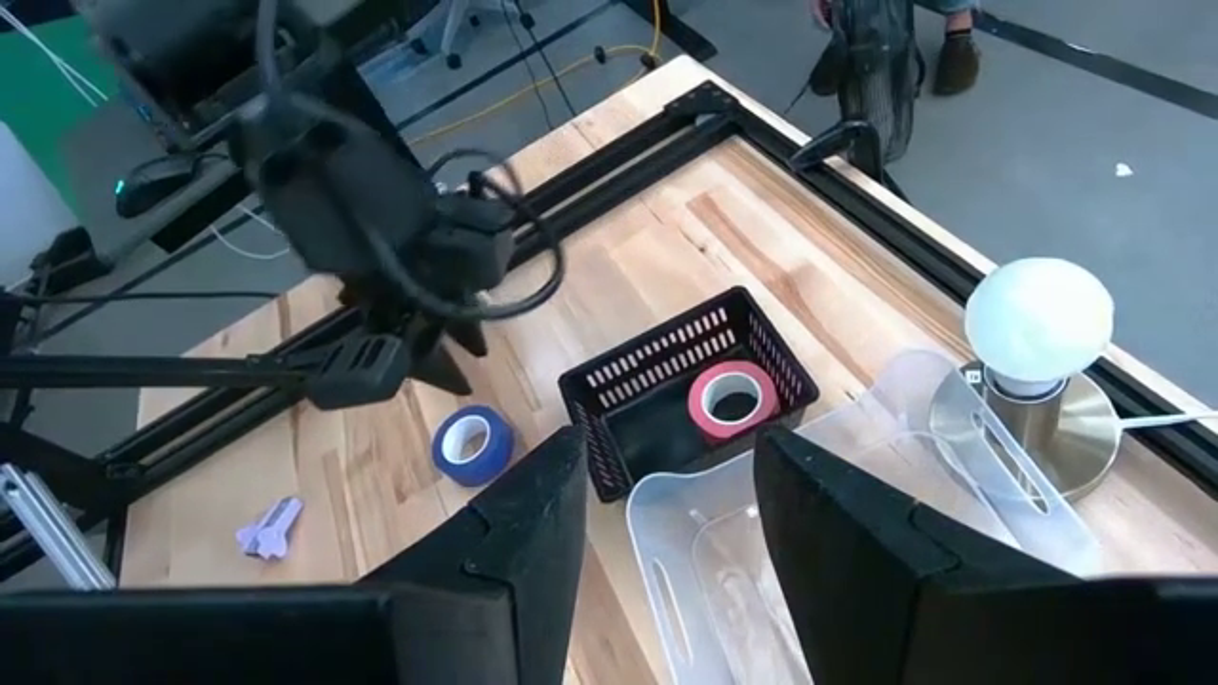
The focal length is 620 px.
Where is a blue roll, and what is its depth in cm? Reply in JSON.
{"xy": [471, 467], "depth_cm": 48.1}
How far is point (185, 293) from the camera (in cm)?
240.5
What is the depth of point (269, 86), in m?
0.270
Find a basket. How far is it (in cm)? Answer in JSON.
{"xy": [623, 391], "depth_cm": 47.7}
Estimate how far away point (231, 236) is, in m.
2.575
